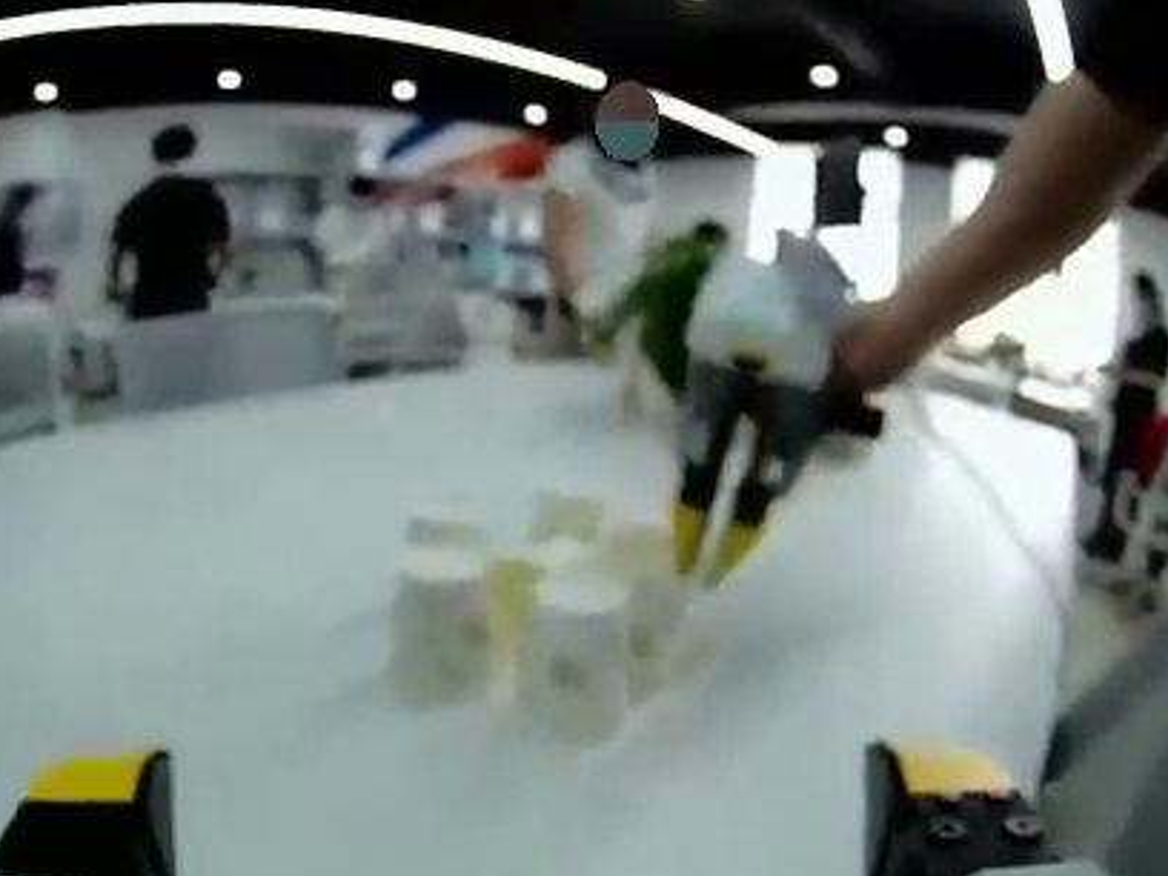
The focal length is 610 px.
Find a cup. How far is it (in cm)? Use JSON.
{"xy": [436, 619], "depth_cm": 33.6}
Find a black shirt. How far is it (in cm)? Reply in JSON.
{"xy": [170, 227], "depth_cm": 198.0}
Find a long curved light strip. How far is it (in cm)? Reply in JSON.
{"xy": [748, 141], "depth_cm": 446.7}
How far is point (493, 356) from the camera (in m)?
2.741
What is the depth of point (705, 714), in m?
0.341
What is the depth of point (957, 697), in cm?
33.0
